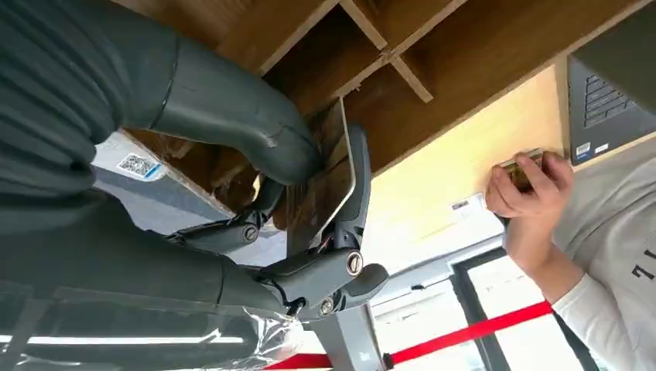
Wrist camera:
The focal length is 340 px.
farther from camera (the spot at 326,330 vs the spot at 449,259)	the spot at 449,259
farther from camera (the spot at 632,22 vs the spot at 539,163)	the spot at 539,163
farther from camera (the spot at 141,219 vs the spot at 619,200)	the spot at 141,219
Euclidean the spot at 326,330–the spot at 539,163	986 mm
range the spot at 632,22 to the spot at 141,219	1882 mm
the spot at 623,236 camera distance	652 mm
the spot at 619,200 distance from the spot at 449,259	2622 mm
